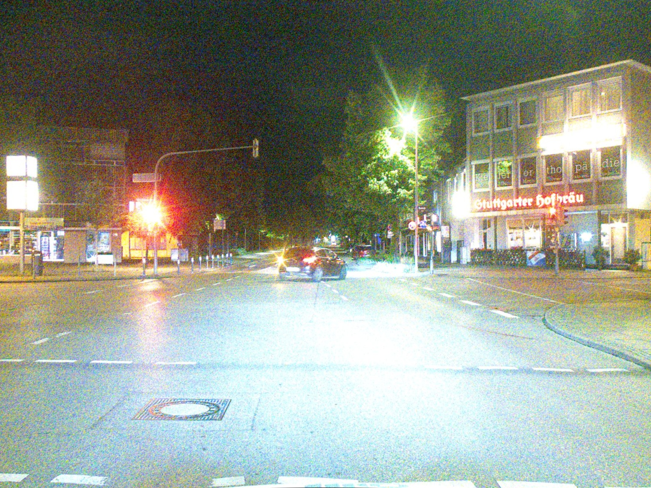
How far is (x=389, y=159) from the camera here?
126 ft

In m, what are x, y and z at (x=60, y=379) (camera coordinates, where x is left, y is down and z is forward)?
(2.96, 1.44, 7.33)

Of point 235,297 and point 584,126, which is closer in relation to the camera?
point 235,297

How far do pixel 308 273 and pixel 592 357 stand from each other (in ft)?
60.8

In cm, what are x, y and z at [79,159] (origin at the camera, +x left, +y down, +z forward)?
(1936, -633, 5156)

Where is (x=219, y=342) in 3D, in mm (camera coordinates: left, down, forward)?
(1639, 1452, 10147)

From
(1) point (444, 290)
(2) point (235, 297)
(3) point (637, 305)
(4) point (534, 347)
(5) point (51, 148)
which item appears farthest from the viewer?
(5) point (51, 148)

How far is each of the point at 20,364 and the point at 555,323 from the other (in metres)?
9.28

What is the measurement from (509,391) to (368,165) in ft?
107

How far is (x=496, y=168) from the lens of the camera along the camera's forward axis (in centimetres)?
3949

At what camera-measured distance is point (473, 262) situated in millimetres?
40662

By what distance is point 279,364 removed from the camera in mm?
8284

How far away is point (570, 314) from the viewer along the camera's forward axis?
1385cm

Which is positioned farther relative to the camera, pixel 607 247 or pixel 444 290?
pixel 607 247

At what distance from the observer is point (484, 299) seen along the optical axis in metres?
19.1

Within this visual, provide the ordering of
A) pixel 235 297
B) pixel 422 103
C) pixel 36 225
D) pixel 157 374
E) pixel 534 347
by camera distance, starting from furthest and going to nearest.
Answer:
pixel 36 225 → pixel 422 103 → pixel 235 297 → pixel 534 347 → pixel 157 374

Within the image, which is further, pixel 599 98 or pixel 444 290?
pixel 599 98

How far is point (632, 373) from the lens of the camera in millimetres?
8149

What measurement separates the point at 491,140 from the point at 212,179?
88.1 ft

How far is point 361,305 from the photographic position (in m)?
16.8

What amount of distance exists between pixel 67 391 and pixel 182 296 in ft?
40.0

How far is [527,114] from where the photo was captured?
38.4 m

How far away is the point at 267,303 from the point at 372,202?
78.3 ft
